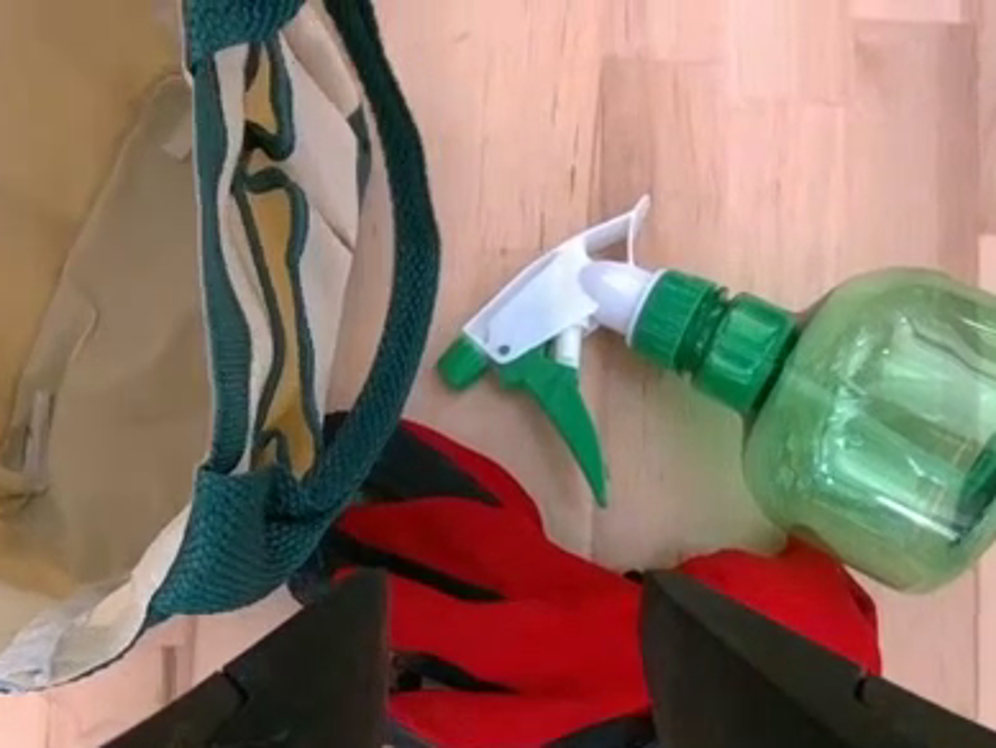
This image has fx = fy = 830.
Input: left shift needed to align gripper with the green spray bottle at [899, 423]? True or false?
Output: False.
Input: In this image, is the red gloves at [515, 628] less than 300 millimetres from the tips of the fingers? True or false?
Output: True.
Input: How far back from the lens is the green spray bottle at [899, 423]? Answer in millimeters.
Output: 224 millimetres.
